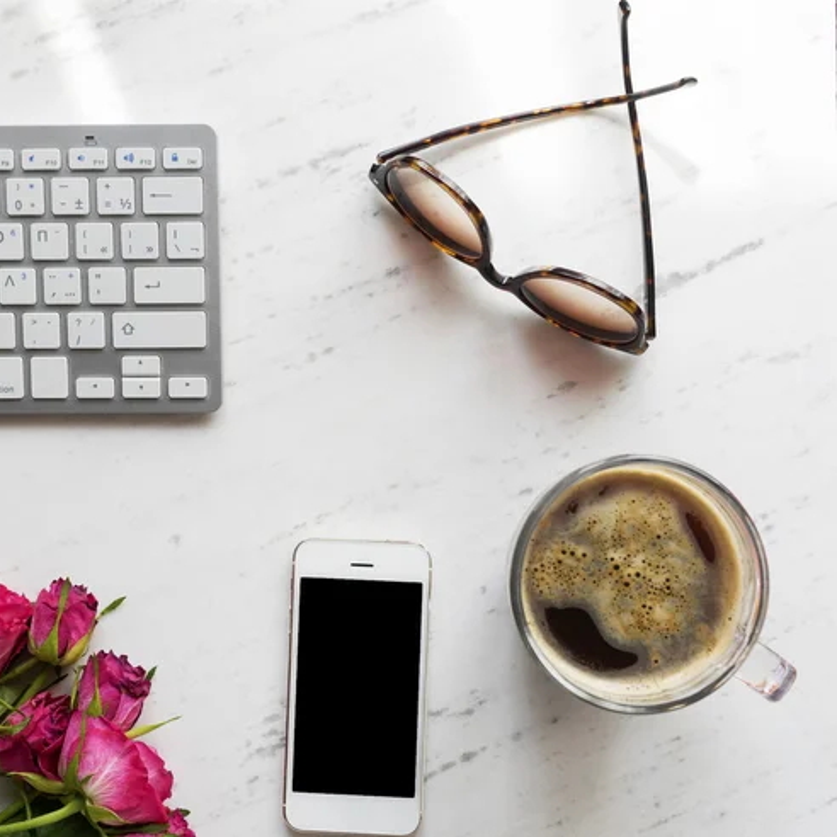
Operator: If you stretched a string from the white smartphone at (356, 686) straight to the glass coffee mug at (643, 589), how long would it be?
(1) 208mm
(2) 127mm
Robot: 2
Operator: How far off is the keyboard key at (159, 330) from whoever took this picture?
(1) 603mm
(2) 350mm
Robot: 1
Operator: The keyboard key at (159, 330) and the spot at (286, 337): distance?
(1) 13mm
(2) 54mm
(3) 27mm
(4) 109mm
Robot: 2
